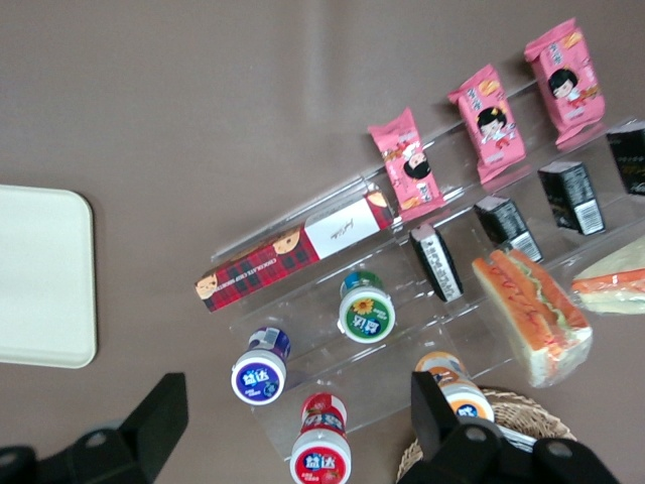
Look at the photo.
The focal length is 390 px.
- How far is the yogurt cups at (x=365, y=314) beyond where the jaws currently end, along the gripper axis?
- 22.3 centimeters from the fingertips.
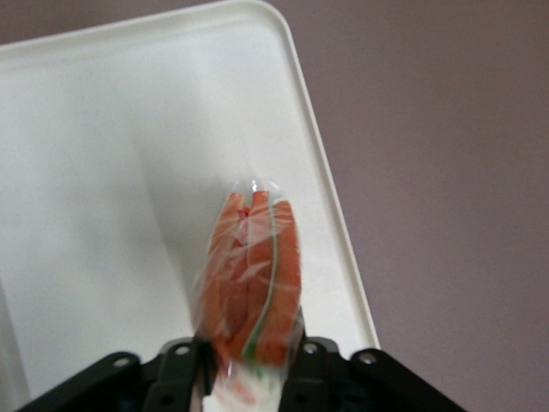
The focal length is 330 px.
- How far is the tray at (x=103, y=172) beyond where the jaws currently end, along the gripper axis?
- 9.7 centimeters from the fingertips.
